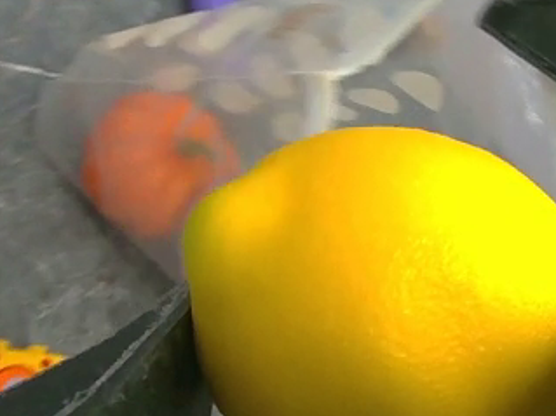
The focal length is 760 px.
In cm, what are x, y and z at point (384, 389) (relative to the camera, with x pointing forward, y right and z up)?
(11.2, 1.6, -2.7)

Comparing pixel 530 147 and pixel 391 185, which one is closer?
pixel 391 185

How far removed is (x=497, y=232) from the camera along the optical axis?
0.117 m

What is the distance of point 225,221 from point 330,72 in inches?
4.88

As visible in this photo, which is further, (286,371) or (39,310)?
(39,310)

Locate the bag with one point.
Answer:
(281,84)

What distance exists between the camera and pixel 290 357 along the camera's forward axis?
0.116m

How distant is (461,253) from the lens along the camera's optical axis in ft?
0.377

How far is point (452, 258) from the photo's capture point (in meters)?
0.114

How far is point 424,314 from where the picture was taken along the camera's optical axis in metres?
0.112

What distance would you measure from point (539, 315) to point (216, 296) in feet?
0.169

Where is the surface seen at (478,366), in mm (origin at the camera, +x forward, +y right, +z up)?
(112, 31, -24)

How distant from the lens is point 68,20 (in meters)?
0.489

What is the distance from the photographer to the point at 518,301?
114mm

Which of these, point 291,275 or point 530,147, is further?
point 530,147

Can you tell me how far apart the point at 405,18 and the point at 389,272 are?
5.93 inches

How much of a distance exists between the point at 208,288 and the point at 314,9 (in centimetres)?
18.4

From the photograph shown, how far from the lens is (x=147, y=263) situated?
17.17 inches

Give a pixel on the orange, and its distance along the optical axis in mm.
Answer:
[393,312], 112 mm
